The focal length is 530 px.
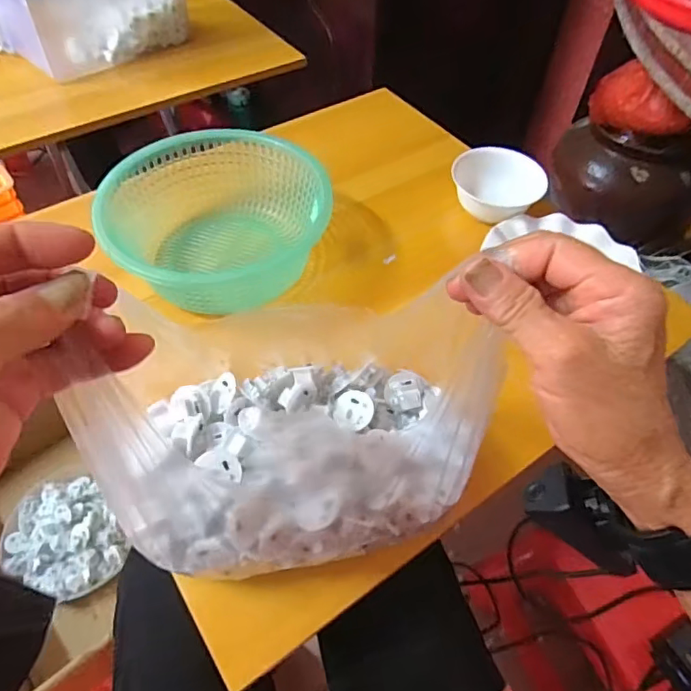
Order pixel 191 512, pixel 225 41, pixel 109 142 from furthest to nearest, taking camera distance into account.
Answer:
pixel 109 142 > pixel 225 41 > pixel 191 512

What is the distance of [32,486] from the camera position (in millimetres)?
896

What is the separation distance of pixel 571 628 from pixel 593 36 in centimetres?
114.2

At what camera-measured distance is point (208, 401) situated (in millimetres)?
407

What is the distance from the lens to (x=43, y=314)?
200 millimetres

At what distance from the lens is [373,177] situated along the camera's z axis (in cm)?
73.6

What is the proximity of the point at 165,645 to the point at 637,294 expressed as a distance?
1.365 ft

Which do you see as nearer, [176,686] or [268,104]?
[176,686]

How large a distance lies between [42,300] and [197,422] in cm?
20.7

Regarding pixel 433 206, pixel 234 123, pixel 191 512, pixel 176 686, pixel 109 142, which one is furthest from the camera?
pixel 234 123

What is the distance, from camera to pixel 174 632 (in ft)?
1.38

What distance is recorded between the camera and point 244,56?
958 mm

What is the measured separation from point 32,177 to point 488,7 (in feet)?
4.16

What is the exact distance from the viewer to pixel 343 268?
0.62m

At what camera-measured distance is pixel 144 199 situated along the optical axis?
61.0 centimetres

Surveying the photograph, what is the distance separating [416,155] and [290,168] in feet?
0.76

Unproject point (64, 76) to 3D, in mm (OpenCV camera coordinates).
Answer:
(-468, -448, 884)

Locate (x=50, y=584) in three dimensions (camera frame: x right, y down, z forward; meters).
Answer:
(-0.462, 0.374, 0.831)

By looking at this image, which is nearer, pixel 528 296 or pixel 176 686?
pixel 528 296

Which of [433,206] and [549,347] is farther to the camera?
[433,206]

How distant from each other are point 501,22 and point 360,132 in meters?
0.64

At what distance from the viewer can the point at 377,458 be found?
391mm

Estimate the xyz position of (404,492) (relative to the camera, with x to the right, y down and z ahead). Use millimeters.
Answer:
(43, 106, 384)
